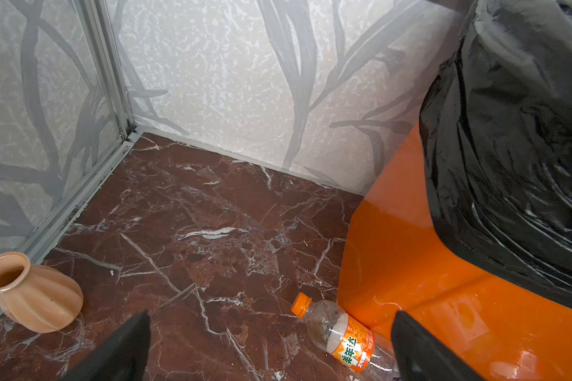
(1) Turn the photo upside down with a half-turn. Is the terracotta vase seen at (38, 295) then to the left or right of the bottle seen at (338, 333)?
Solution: right
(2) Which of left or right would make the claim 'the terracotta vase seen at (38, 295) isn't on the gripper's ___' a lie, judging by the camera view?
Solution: left
